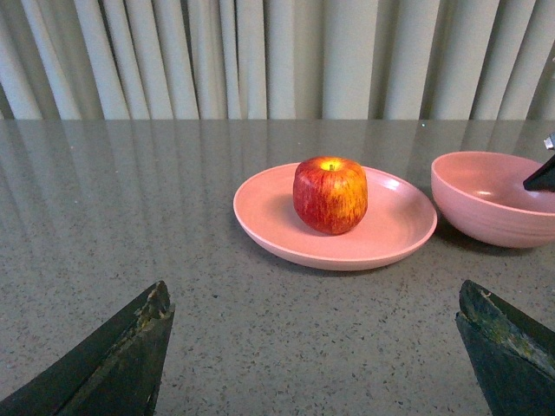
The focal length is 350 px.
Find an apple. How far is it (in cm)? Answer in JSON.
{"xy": [330, 186], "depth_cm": 29.8}
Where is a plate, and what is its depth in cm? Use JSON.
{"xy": [400, 221], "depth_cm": 35.1}
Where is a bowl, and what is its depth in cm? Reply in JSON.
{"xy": [499, 223], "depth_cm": 28.6}
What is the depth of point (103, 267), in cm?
30.0
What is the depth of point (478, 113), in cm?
73.7
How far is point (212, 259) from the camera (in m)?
0.310
